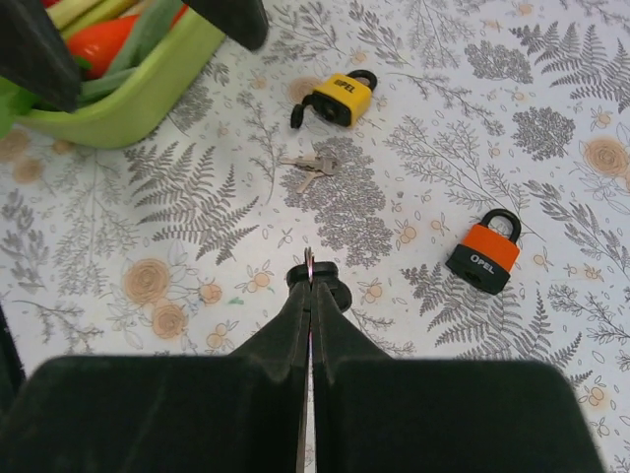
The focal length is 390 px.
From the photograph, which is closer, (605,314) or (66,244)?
(605,314)

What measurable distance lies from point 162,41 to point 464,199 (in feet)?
0.943

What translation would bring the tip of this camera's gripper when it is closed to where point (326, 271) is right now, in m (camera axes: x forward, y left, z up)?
(0.005, -0.006, 0.007)

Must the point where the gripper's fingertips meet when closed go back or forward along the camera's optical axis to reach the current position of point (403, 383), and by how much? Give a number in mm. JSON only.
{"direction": "back", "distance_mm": 116}

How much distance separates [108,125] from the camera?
1.057 ft

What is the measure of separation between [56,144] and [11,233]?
9.7 centimetres

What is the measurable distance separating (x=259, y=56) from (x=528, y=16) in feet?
0.970

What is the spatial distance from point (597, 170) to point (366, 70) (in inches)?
9.34

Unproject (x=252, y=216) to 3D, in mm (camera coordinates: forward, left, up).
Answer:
(344, 56, 22)

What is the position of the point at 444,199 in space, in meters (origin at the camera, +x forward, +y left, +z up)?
(0.343, -0.115, 0.037)

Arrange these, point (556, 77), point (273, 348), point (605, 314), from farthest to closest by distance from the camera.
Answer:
point (556, 77), point (605, 314), point (273, 348)

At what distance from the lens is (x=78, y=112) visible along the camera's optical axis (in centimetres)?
29.3

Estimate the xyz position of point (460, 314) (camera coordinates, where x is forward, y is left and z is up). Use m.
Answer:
(0.307, -0.115, -0.059)

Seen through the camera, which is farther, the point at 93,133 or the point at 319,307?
the point at 93,133

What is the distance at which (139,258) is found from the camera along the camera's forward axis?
334mm

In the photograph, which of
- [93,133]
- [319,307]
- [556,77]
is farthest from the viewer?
[556,77]

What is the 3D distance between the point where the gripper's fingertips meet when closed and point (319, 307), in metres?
0.036

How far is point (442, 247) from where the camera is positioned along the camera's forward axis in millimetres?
327

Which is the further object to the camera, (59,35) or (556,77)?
(556,77)

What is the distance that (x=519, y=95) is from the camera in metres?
0.380

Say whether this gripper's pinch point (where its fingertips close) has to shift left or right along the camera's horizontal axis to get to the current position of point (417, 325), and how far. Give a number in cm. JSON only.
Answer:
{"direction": "right", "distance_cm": 8.2}

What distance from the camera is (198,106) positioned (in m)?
0.390

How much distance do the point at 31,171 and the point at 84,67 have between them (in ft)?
0.439

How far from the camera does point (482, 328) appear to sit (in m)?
0.302

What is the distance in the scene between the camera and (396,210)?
34.1 cm

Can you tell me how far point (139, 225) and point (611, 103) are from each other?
0.463m

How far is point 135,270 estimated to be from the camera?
33.0cm
